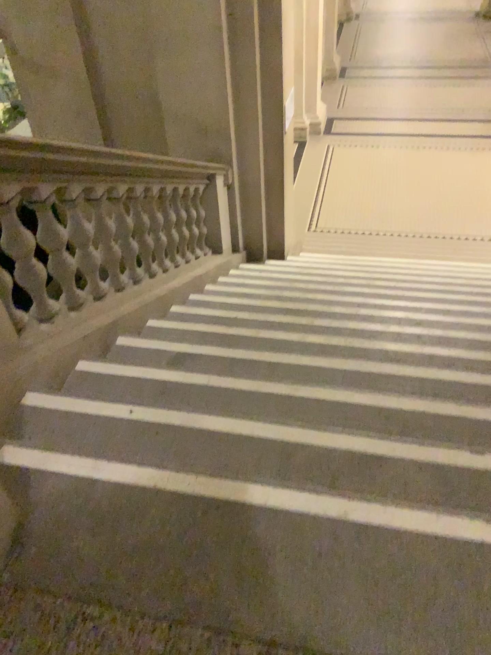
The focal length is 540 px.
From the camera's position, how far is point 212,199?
4.13 metres

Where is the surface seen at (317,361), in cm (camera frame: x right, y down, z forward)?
(32, 18, 237)

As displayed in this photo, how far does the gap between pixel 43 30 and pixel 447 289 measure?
3.51 meters

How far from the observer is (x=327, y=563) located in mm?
1184

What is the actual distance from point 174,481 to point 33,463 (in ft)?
1.18

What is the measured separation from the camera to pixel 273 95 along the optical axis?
4336 mm

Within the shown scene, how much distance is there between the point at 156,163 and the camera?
2.85m

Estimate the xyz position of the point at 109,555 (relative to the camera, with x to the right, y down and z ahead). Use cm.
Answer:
(-30, 53, 123)

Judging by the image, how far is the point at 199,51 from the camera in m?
3.86

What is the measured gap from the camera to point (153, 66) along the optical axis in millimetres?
4020

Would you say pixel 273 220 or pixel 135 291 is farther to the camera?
pixel 273 220

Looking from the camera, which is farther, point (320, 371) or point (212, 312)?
point (212, 312)

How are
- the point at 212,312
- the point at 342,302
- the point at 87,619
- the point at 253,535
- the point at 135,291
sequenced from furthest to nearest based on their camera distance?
the point at 342,302 > the point at 212,312 > the point at 135,291 > the point at 253,535 > the point at 87,619

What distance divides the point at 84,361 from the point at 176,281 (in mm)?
1244

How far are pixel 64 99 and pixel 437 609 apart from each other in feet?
14.2

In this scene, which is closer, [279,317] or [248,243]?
[279,317]

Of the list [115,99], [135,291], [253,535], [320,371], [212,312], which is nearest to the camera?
[253,535]

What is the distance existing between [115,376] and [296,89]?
3.62 meters

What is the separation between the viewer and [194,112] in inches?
162

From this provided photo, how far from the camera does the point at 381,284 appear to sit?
4.05m

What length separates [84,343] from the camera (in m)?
2.22

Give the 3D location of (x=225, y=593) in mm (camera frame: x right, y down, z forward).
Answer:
(-41, 579, 1150)

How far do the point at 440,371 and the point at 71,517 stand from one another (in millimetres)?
1568
